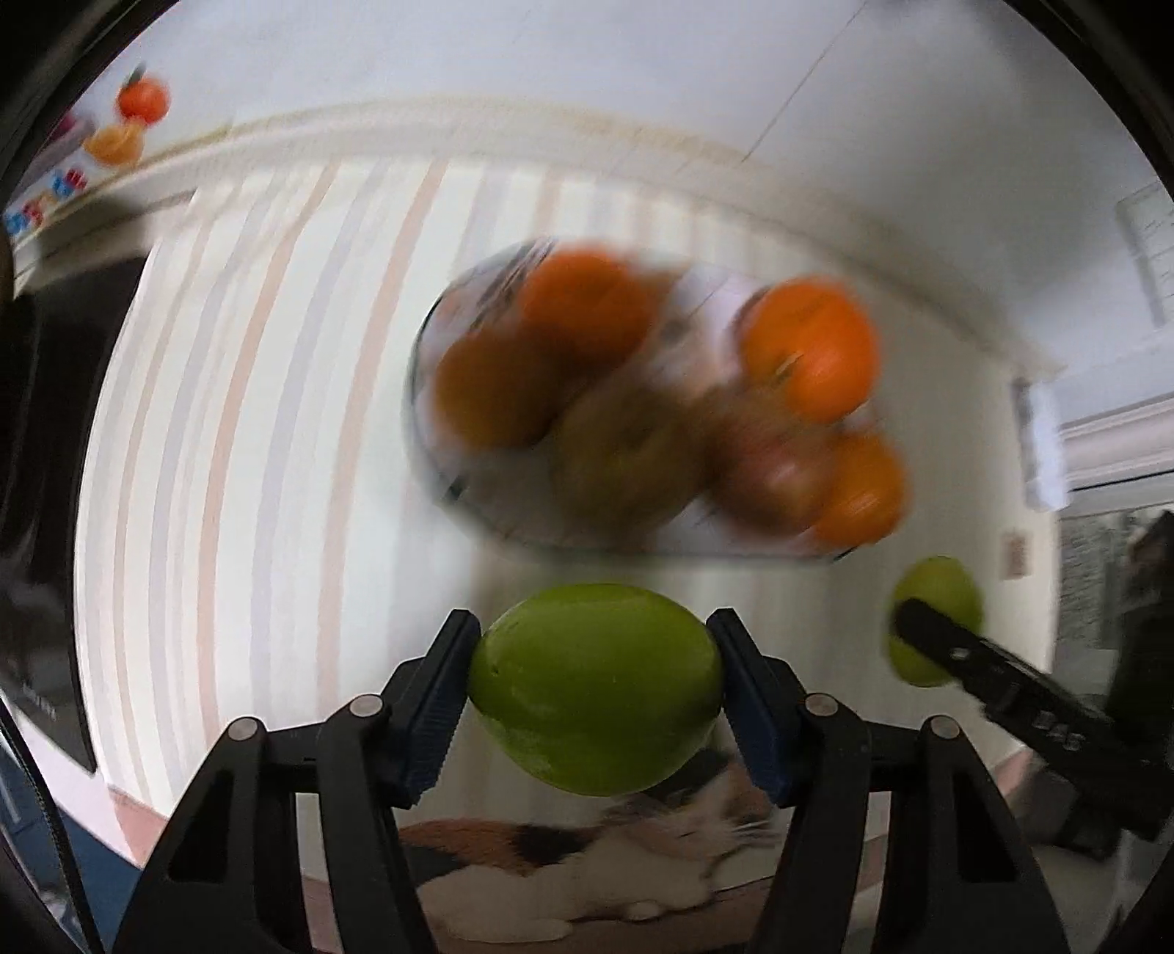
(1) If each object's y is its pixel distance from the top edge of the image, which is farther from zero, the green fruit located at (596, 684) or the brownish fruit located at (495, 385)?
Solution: the green fruit
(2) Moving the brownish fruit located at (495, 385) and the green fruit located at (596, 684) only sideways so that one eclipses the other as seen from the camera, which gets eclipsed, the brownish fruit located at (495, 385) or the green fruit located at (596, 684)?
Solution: the brownish fruit
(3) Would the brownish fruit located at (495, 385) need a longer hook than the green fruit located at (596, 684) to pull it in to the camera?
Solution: yes
